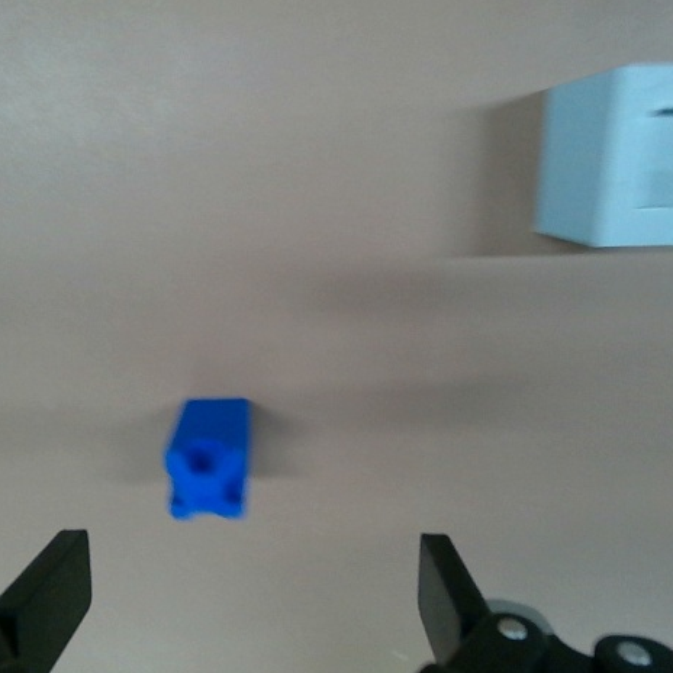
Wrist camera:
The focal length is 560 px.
[INFO] left or right the blue block at pixel (649, 151): right
[INFO] Gripper-view vertical move to the blue block at pixel (649, 151): up
[INFO] the blue block at pixel (649, 151) distance along gripper axis: 16.1 cm
